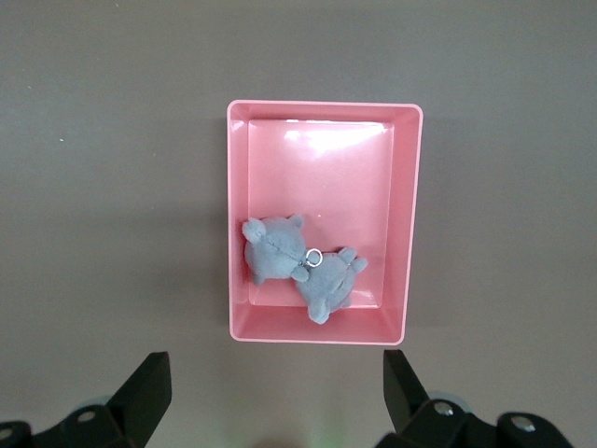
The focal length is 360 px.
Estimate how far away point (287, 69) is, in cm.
52.5
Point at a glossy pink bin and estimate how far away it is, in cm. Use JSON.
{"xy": [337, 163], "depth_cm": 54.9}
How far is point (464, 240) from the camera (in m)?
0.567
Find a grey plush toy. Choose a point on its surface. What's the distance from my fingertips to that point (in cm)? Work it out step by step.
Where the fingertips would meet: at (276, 356), depth ≈ 16.4 cm
Grey plush toy: at (326, 289), depth ≈ 51.6 cm
Ahead = object depth − fingertip depth = 51.6 − 16.4 = 35.2 cm
Right of the fingertips ≈ 4.8 cm
Down from the fingertips ≈ 3.2 cm
Distance = √(ahead² + right² + down²) = √(35.2² + 4.8² + 3.2²) = 35.7 cm
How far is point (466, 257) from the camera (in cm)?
57.3
